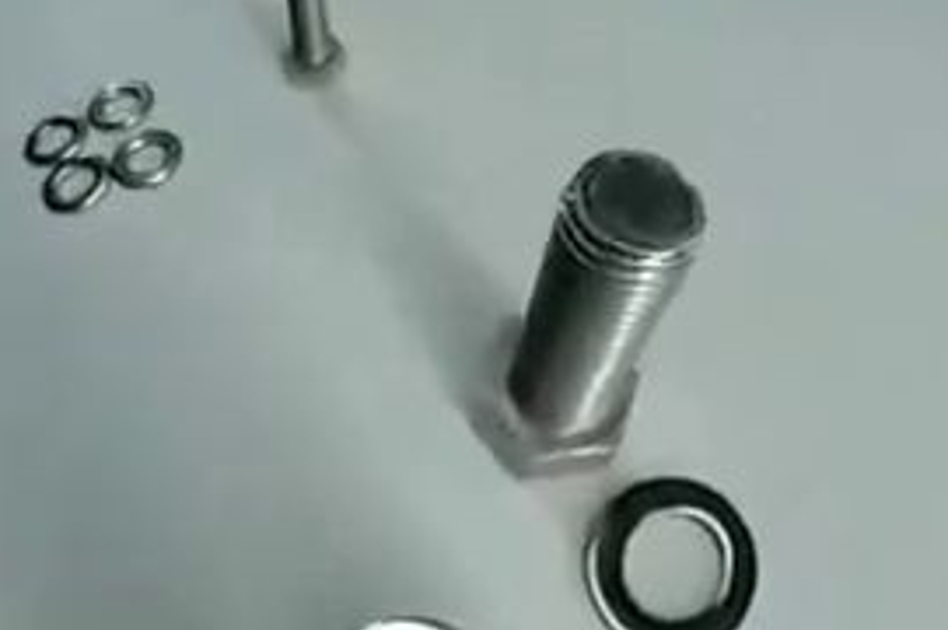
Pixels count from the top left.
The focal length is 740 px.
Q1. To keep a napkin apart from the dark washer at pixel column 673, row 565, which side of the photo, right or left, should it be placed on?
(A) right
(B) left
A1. B

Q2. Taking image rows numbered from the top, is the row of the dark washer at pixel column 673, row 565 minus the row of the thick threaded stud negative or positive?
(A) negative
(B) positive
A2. B

